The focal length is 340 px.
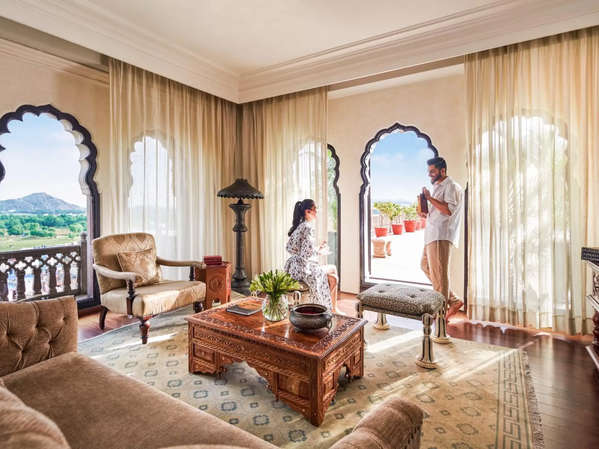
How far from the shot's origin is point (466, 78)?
372 cm

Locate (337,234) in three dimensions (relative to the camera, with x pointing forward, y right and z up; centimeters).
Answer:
(521, 57, -15)

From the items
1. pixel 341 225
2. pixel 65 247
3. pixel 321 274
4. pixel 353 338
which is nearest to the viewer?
pixel 353 338

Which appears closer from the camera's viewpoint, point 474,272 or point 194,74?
point 474,272

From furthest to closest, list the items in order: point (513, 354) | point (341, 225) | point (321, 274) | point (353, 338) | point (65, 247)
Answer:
point (341, 225) → point (65, 247) → point (321, 274) → point (513, 354) → point (353, 338)

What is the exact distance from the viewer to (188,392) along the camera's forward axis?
2259mm

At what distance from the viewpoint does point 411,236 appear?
8.37 metres

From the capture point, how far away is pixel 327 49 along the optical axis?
13.5 feet

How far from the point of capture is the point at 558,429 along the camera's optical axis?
6.25 ft

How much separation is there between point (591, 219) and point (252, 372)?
3.32 meters

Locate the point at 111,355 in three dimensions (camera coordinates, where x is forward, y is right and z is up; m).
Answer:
(2.82, -1.55, -1.09)

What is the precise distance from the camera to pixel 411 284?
5052 mm

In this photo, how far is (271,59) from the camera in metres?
4.42

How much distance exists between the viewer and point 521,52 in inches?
137

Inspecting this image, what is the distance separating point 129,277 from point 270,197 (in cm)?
256

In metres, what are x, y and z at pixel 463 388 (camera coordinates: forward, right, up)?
(2.31, 1.09, -1.10)

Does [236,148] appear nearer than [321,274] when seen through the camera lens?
No

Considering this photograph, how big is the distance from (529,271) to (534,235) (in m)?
0.37

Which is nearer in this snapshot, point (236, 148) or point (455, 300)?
point (455, 300)

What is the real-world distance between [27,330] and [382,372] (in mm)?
2229

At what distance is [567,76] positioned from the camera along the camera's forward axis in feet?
10.7

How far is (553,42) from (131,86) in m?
4.47

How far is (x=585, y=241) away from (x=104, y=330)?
186 inches
